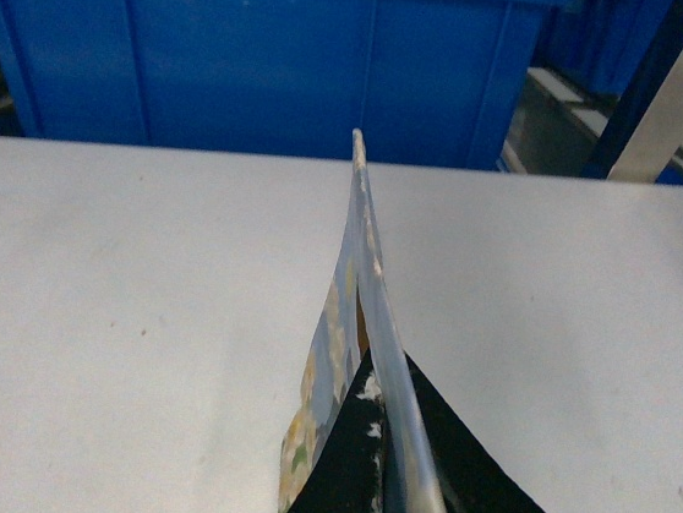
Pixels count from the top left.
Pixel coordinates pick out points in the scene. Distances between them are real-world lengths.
The vector from the point at (277, 509) to the point at (258, 315) has a length of 101 millimeters.
The scene depth at the point at (277, 509) is 199 millimeters.
The distance from the camera to the point at (257, 43) is 382 millimeters.
Relative to the camera, the point at (487, 457) sits at a depth of 70 millimeters.
The z-distance from the camera to the point at (258, 315) is 268 millimeters.
Measured from the camera, the point at (675, 132) is 344 millimeters away.
A string stretched from the point at (640, 432) to the point at (487, 457) would measure 214 millimeters.
